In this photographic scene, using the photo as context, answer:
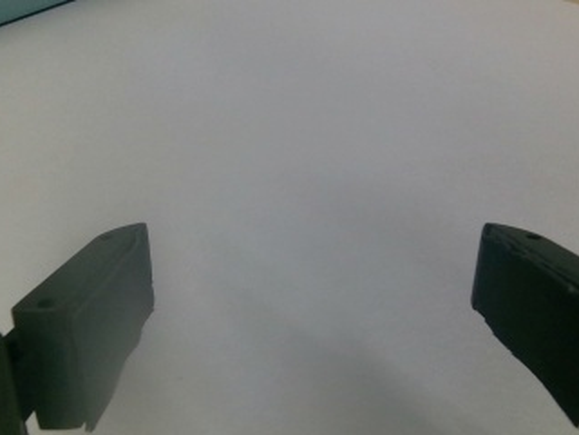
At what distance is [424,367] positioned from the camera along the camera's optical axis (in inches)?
5.51

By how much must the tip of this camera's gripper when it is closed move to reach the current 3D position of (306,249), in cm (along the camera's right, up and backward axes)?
(0.2, -0.7, -6.0)

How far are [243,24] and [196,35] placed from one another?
39mm

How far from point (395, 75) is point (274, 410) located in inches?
8.48

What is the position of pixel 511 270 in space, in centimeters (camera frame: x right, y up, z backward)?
(4.8, -1.1, -8.6)

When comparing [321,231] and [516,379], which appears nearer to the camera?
[516,379]

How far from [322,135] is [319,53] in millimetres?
90

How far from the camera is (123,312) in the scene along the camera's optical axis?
8.1 cm

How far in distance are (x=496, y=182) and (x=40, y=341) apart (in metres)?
0.20

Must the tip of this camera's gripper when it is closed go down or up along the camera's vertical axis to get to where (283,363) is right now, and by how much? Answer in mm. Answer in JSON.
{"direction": "down", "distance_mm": 46}

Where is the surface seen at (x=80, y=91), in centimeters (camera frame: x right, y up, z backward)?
(-13.8, 8.3, -25.4)

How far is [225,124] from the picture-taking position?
9.01 inches

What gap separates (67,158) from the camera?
0.696 feet

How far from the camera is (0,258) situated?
171 mm

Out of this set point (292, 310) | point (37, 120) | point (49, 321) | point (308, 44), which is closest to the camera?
point (49, 321)

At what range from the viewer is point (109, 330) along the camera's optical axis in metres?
0.07

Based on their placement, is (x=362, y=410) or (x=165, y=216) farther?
(x=165, y=216)

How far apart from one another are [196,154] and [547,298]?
17.5 cm

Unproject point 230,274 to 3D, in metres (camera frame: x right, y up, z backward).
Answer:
(-0.025, -0.024, -0.165)

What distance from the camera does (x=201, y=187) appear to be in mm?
197

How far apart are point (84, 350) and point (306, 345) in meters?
0.09

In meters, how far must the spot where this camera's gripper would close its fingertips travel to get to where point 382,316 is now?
0.06

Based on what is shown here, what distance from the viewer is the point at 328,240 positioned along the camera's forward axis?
0.17m

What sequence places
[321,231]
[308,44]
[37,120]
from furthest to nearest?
1. [308,44]
2. [37,120]
3. [321,231]

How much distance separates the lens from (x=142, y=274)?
9.0 centimetres

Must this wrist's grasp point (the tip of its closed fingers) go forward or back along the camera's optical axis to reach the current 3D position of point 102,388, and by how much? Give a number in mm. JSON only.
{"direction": "back", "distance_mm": 41}

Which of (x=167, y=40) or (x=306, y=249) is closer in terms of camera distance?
(x=306, y=249)
